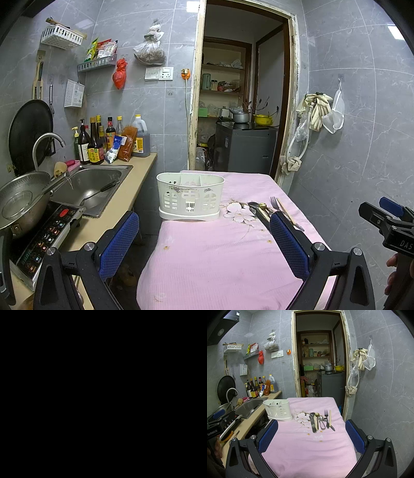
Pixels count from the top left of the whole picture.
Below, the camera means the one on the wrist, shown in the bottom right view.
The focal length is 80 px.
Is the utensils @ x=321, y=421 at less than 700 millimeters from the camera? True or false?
True
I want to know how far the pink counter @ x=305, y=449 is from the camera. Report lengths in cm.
28.4
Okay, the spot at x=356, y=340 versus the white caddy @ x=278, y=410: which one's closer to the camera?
white caddy @ x=278, y=410
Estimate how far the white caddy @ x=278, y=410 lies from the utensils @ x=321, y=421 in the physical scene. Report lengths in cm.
26.4
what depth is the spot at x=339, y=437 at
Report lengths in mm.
329
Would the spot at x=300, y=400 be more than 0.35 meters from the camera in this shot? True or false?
True
